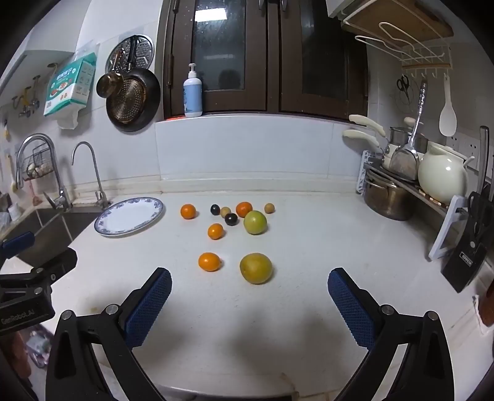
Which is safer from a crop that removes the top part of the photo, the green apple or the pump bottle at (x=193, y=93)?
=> The green apple
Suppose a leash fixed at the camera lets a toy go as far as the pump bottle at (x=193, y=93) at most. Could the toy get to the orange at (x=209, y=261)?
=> Yes
